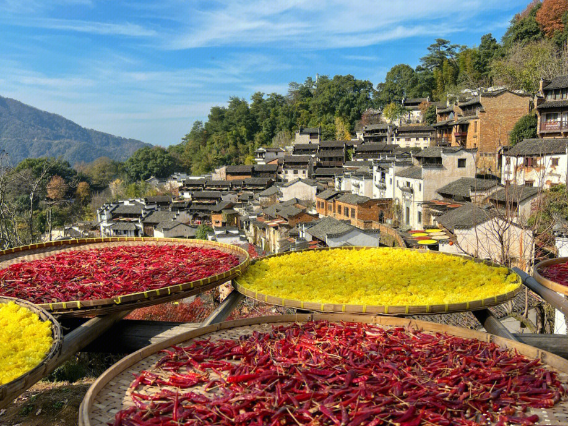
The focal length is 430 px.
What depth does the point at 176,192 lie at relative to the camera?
2010 inches

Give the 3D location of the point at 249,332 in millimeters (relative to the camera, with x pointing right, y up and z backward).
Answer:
(-190, -669, -2416)

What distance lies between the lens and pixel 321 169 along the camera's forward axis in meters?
40.5

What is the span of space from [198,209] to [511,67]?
93.1 ft

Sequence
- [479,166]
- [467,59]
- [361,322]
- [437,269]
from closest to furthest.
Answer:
1. [361,322]
2. [437,269]
3. [479,166]
4. [467,59]

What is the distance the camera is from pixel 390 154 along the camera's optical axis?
3584 cm

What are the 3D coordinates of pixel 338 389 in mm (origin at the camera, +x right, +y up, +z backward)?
(219, -705, -1712)

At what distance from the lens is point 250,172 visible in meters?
46.9

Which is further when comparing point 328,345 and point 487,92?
point 487,92

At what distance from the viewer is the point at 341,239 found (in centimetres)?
1881

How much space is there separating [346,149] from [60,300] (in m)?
42.5

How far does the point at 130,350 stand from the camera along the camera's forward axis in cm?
289

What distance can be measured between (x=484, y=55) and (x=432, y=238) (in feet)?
97.3

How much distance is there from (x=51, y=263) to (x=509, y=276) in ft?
12.0

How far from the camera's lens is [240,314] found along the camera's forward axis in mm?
11360

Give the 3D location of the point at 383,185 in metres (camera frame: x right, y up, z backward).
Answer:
(6.53, 1.83, -28.13)

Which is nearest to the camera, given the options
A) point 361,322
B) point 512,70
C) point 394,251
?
point 361,322

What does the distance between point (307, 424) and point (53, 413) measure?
199 inches

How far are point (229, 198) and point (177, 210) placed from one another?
4.87 metres

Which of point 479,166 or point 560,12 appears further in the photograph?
point 560,12

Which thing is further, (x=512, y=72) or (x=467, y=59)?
(x=467, y=59)

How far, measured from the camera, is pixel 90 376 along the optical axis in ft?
24.3

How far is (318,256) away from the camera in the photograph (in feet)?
13.2
